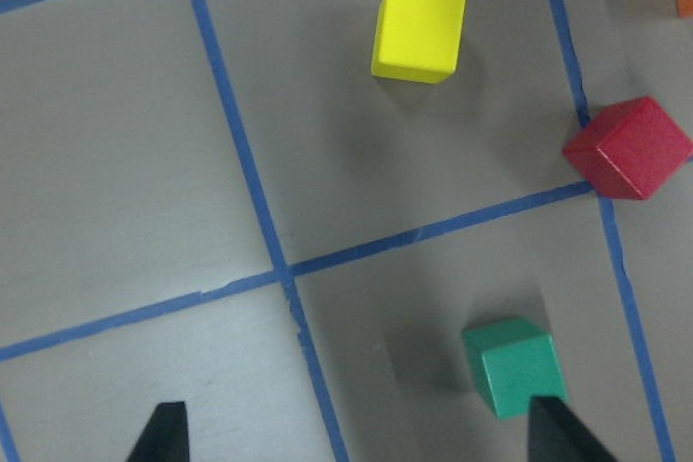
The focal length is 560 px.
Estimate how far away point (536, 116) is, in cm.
40.4
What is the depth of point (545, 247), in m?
0.411
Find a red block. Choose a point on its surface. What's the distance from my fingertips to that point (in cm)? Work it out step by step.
Where the fingertips would meet: pixel (353, 411), depth ≈ 16.0 cm
Red block: pixel (627, 153), depth ≈ 35.7 cm
Ahead = object depth - fingertip depth = 35.7 - 16.0 = 19.7 cm
Right of the fingertips ≈ 19.0 cm
Down from the fingertips ≈ -9.4 cm
Distance = √(ahead² + right² + down²) = √(19.7² + 19.0² + (-9.4)²) = 28.9 cm
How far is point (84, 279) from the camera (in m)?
0.410
